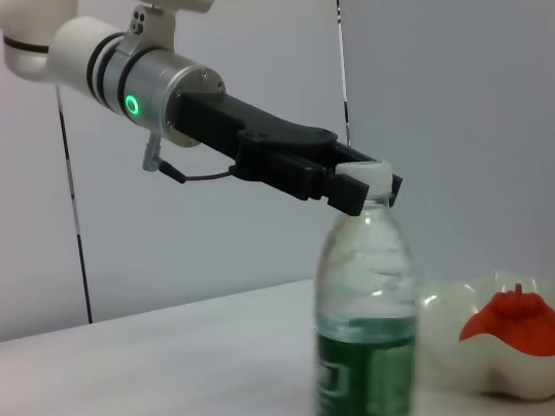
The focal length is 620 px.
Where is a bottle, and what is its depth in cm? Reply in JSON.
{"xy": [363, 282], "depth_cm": 36.7}
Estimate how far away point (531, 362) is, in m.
0.43
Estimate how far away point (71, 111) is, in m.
0.81
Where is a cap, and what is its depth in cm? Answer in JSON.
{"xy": [376, 174], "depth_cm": 37.3}
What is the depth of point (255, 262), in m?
0.92
